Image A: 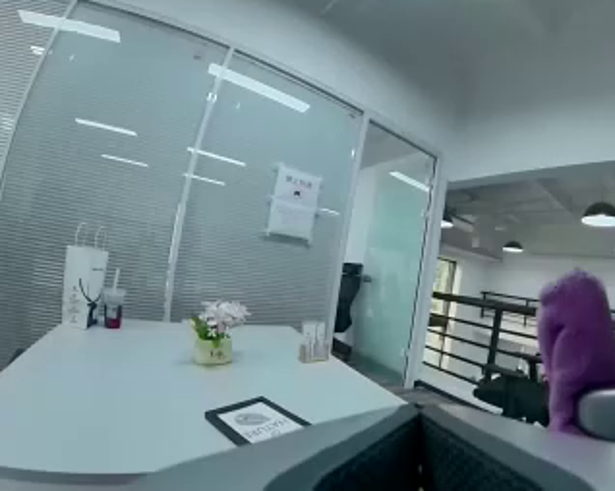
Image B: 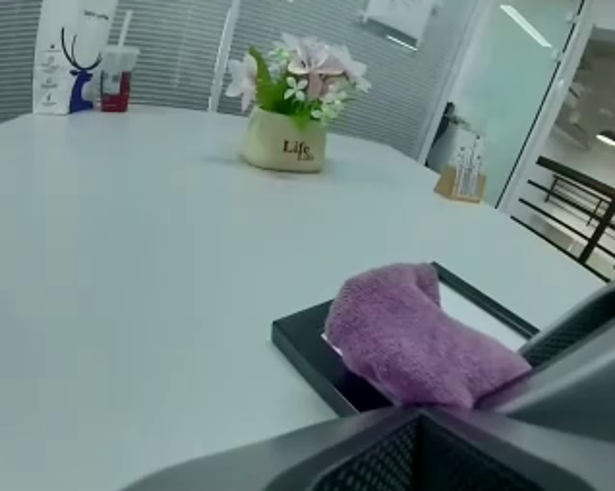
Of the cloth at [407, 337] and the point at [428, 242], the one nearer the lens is the cloth at [407, 337].
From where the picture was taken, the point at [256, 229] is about 0.26 meters away.
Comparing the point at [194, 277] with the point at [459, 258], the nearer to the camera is the point at [194, 277].
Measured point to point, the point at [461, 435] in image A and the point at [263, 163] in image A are 2.06 meters apart.
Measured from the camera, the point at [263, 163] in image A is 2.01 meters away.
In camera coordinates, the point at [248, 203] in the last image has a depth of 0.30 meters.
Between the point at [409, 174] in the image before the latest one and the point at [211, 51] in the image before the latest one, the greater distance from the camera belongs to the point at [409, 174] in the image before the latest one.
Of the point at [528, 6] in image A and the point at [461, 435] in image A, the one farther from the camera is the point at [528, 6] in image A.
